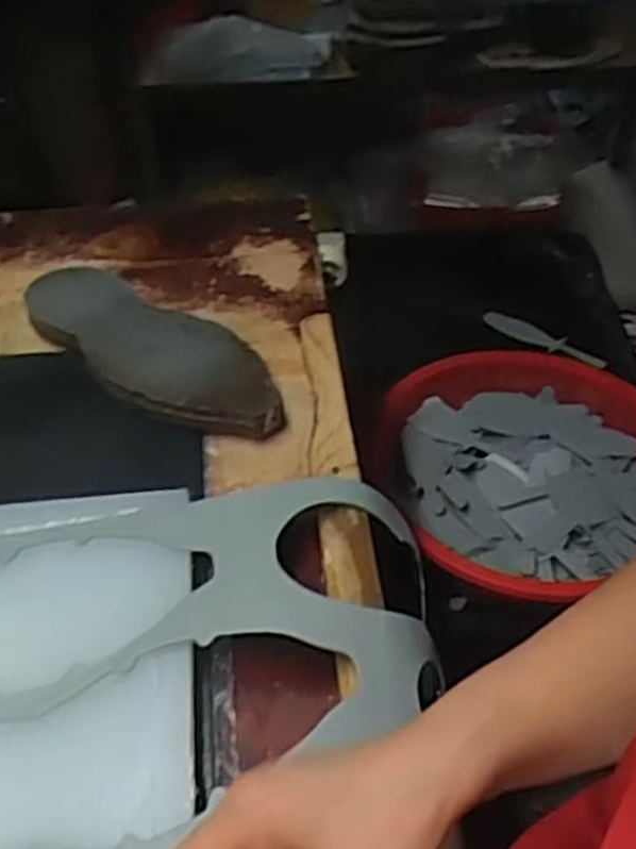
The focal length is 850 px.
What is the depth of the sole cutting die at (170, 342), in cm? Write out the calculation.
Edges: (24, 293), (285, 419)
Real size: about 23.1 cm
Apparent size = sqrt((285 - 24)^2 + (419 - 293)^2) = 290 px
Distance from the camera = focal length * real size / apparent size = 850 * 23.1 / 290 = 67.7 cm
